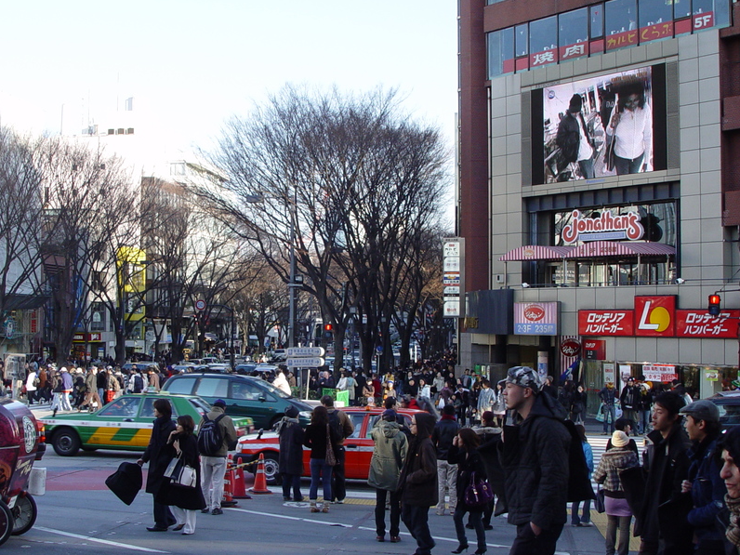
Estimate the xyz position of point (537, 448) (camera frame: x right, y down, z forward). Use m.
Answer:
(1.03, 1.06, 5.68)

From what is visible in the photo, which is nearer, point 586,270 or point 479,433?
point 479,433

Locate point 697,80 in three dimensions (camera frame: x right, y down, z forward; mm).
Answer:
(12131, -7304, 34496)

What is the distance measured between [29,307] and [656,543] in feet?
195

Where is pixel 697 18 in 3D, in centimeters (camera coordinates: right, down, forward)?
(1213, -961, 3452)

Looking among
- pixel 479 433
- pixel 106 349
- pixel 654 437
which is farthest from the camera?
pixel 106 349

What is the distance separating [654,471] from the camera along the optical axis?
6.31 m

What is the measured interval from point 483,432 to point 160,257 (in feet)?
142

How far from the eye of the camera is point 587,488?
19.7 ft

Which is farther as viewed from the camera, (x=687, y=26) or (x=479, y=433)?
(x=687, y=26)

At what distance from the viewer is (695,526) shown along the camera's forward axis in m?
5.75

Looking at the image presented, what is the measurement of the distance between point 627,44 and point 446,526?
28.1 metres

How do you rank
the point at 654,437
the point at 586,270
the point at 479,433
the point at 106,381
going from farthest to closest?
the point at 586,270 → the point at 106,381 → the point at 479,433 → the point at 654,437

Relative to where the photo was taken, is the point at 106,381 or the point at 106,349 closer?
the point at 106,381

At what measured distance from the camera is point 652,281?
120 feet

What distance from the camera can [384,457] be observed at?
10696 millimetres

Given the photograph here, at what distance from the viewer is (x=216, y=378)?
2165 centimetres

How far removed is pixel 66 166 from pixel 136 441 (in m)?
25.9

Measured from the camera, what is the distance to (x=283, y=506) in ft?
45.7

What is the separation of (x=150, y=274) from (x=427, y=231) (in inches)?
1415

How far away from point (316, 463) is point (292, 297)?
23.8m

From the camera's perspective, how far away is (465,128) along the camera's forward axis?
41989 mm

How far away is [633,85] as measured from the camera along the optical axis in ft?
118
